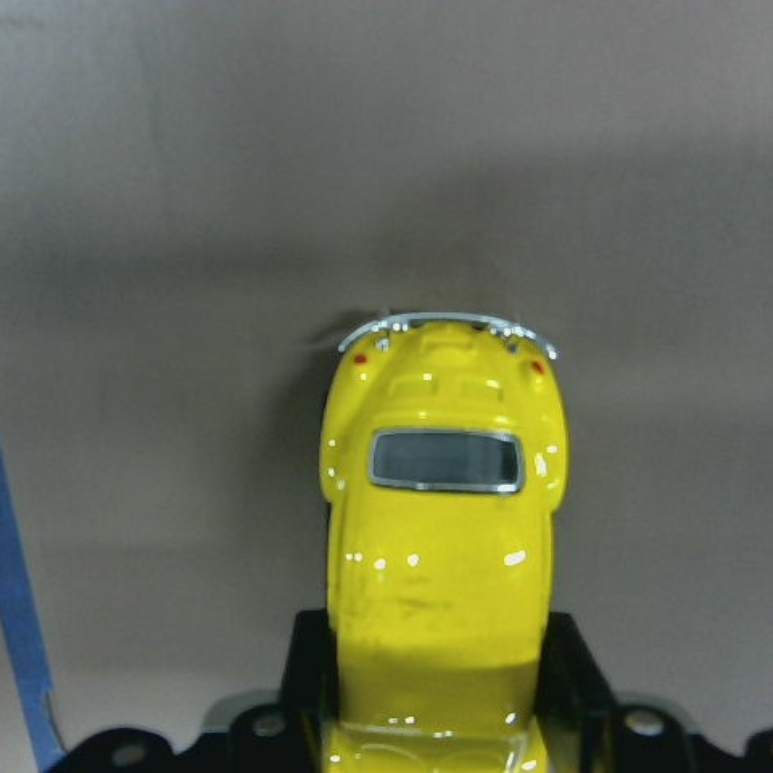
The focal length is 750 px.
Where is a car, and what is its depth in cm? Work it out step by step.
Location: (445, 443)
Endpoints: (329, 542), (551, 542)
Span in the image = 551 - 329 = 222 px
Physical span ~ 4.0 cm
Distance from the camera = focal length * physical span / span in the image = 750 * 4.0 / 222 = 13.5 cm
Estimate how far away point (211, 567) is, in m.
0.179
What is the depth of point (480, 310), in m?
0.151
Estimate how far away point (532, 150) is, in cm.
13.9
